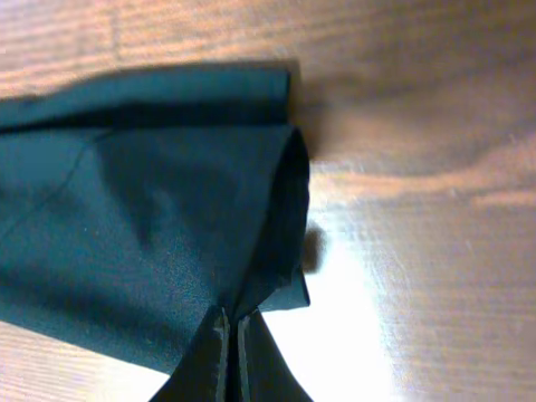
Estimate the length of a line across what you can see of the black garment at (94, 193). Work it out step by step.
Physical size ~ 16.5 cm
Edges: (94, 80), (94, 350)
Apparent size = 350 - 80 = 270 px
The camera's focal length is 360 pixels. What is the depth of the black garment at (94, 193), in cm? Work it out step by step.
Distance = focal length * physical size / apparent size = 360 * 16.5 / 270 = 22.0 cm
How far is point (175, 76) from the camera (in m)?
0.185
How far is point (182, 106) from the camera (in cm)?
18.7
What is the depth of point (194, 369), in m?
0.061
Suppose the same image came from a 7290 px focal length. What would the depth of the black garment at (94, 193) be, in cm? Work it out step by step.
Distance = focal length * physical size / apparent size = 7290 * 16.5 / 270 = 445.5 cm
